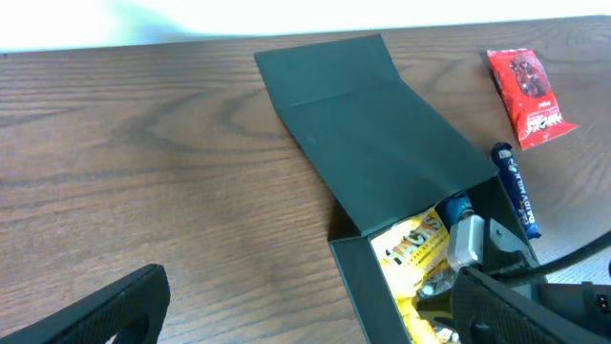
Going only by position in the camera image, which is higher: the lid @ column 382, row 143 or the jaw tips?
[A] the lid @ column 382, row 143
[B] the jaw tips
A
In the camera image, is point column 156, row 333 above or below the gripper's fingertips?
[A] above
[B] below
B
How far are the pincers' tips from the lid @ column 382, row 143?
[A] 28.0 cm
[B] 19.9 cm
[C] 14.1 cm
A
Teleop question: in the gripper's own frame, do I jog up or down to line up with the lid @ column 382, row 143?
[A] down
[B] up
A
